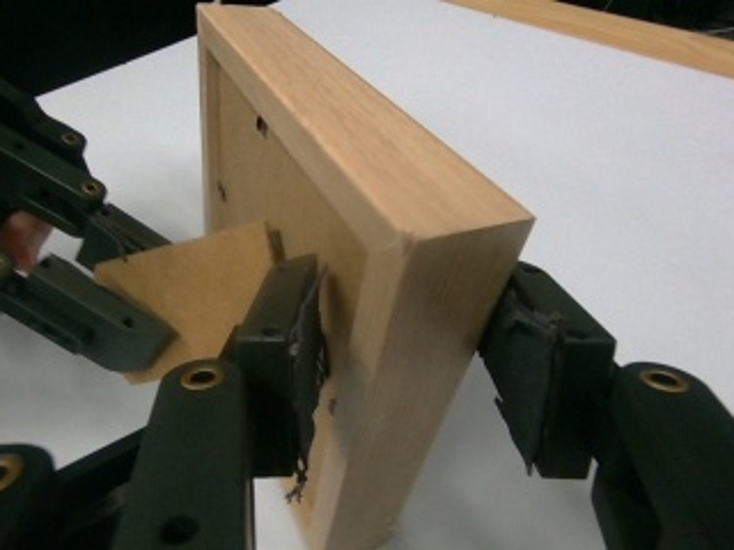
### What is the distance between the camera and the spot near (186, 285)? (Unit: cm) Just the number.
14.5

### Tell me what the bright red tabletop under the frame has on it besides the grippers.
The tabletop is white, not red; the wooden frame is on it.

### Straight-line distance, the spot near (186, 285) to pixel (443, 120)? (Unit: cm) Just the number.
21.8

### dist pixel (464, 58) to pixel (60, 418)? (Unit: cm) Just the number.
33.5

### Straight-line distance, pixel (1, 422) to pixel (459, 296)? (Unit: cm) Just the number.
20.6

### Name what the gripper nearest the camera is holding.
A wooden picture frame

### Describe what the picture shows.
Black robot gripper jaws hold a light wooden frame upright over a white surface, while another black gripper at the left holds the brown flap on the frame's back.

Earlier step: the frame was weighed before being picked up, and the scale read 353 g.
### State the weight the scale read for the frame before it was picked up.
353 g

